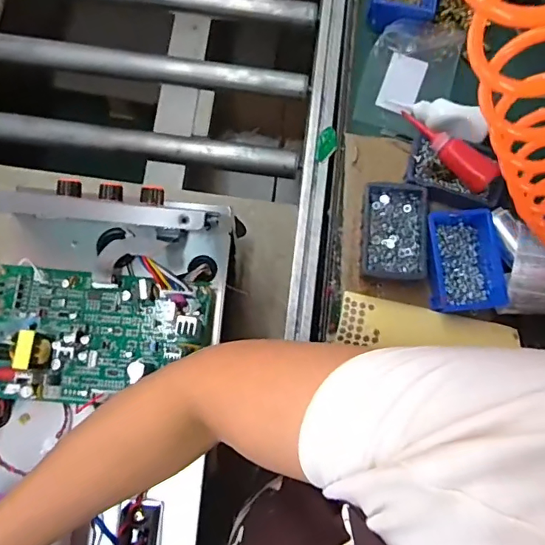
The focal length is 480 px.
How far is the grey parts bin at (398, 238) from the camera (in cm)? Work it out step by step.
Edge pixels: (395, 183), (395, 280)
Physical size ≈ 14.8 cm
Size in the image = 280 - 183 = 97 px
Depth = focal length × physical size / size in the image = 480 × 14.8 / 97 = 73.2 cm
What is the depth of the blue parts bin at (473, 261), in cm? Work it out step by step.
Edge pixels: (468, 210), (468, 311)
Physical size ≈ 15.3 cm
Size in the image = 311 - 210 = 101 px
Depth = focal length × physical size / size in the image = 480 × 15.3 / 101 = 72.7 cm
